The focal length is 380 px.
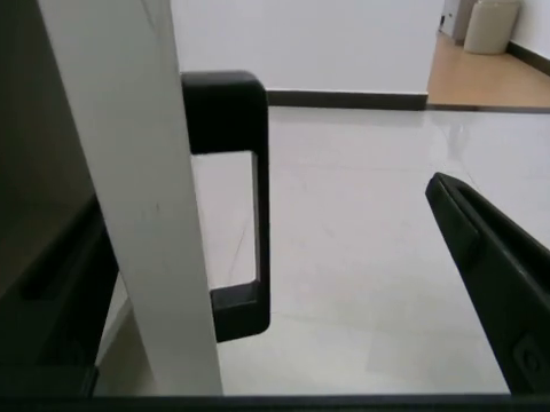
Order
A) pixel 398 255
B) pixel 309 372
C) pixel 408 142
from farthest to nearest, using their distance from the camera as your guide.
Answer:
pixel 408 142 > pixel 398 255 > pixel 309 372

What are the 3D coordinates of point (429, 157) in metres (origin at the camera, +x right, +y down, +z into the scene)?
(0.571, -0.181, 1.411)

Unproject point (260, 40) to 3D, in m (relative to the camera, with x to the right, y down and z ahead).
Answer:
(-0.074, -0.815, 1.839)

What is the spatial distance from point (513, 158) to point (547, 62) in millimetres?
1291

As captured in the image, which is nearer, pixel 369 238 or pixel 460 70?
pixel 369 238

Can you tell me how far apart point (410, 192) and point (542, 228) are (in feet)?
1.179

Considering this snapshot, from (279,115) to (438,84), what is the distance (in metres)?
1.024

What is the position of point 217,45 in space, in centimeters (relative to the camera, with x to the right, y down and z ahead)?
(-29.3, -80.4, 185.7)

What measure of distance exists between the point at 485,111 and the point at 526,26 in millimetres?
1177

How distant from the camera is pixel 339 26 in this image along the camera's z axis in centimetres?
178.6

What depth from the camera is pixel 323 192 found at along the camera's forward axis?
3.944 ft

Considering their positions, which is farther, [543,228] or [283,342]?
[543,228]

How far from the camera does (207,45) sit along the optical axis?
185.9 cm

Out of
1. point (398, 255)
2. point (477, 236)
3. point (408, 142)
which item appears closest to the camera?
point (477, 236)

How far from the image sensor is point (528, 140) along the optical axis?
4.988ft

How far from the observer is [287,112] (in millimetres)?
1821

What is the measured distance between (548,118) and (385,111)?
702 mm

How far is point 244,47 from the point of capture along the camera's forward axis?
1858 millimetres

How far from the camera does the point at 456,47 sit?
2870mm

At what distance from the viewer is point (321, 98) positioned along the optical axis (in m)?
1.935

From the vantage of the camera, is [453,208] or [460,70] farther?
[460,70]

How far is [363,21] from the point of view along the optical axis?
176.4 cm

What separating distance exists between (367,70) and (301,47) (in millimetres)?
345
